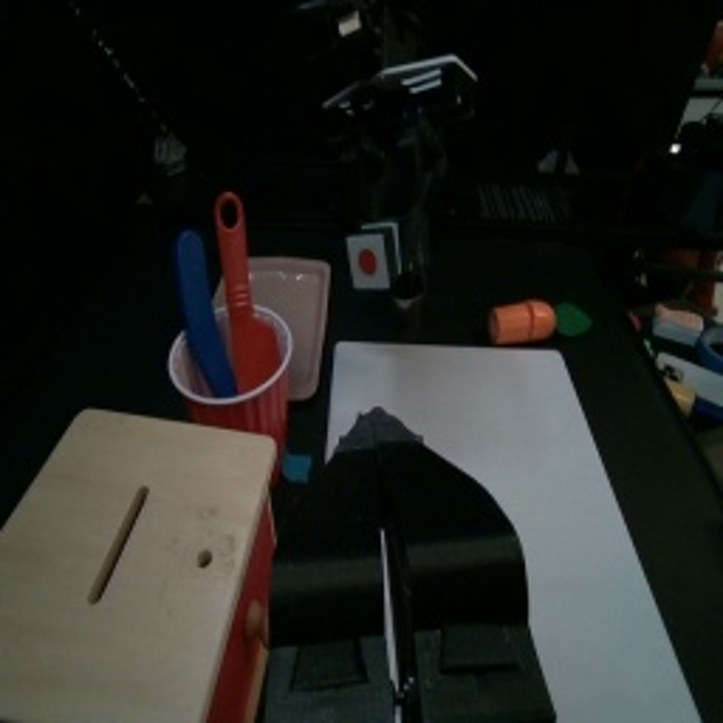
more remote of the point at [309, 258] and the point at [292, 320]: The point at [309, 258].
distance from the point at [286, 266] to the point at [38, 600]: 435 millimeters.
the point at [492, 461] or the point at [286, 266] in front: The point at [492, 461].
